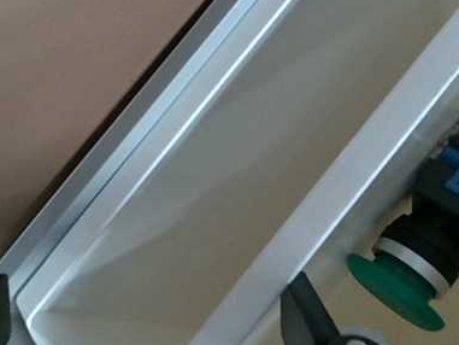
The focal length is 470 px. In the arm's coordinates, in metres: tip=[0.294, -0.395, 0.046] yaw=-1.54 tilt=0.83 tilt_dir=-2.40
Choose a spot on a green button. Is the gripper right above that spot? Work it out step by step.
Green button: at (441, 215)
Spot straight below the gripper: (110, 235)
Gap right in the image ≈ 0.106 m
Gap up in the image ≈ 0.003 m
Image right, in the arm's axes = (cos(yaw), sin(yaw)) = (cos(-1.54), sin(-1.54)) = (0.031, -1.000)
Image up, in the arm's axes = (-sin(yaw), cos(yaw)) = (1.000, 0.031)
Move = gap right × image right + gap up × image up = 0.106 × (0.031, -1.000) + 0.003 × (1.000, 0.031) = (0.006, -0.106) m
Goal = tip + move = (0.294, -0.395) + (0.006, -0.106) = (0.300, -0.501) m
Distance to move = √(0.006² + (-0.106)²) = 0.106 m
Lined up (within 0.02 m)? 0.106 ≥ 0.02, so no
